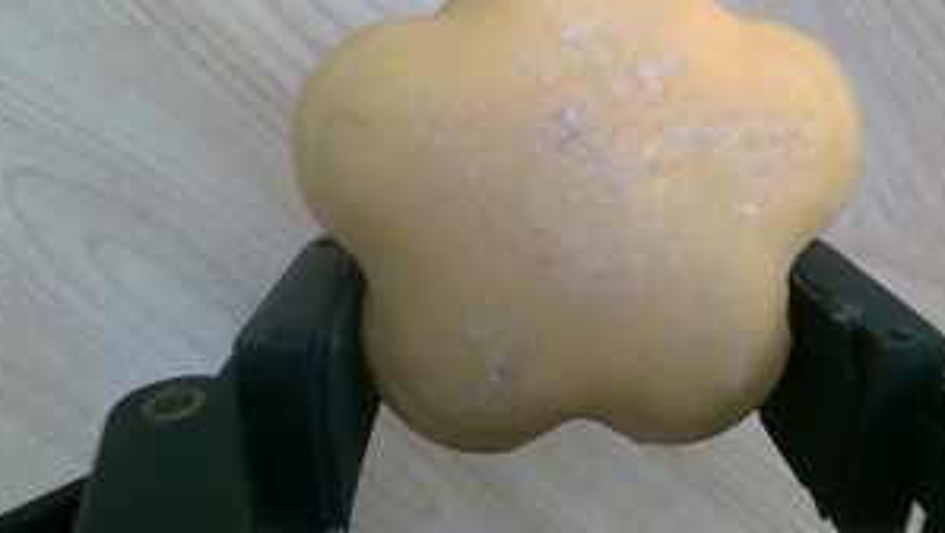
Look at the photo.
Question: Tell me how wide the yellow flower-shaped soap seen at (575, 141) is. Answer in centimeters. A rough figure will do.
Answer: 6 cm.

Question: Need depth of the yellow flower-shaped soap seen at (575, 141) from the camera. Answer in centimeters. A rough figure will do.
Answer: 7 cm.

